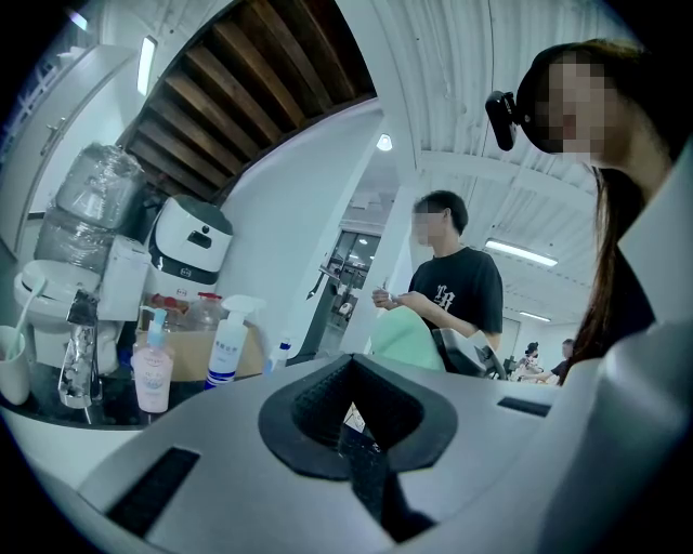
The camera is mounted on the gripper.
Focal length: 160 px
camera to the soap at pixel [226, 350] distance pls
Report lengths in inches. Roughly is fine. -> 10 inches
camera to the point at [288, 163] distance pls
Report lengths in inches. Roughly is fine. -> 52 inches
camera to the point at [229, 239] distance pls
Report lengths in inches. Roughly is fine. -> 42 inches
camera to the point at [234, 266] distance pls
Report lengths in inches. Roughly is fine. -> 44 inches
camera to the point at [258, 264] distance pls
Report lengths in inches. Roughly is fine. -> 40 inches
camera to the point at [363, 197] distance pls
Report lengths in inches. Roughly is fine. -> 185 inches
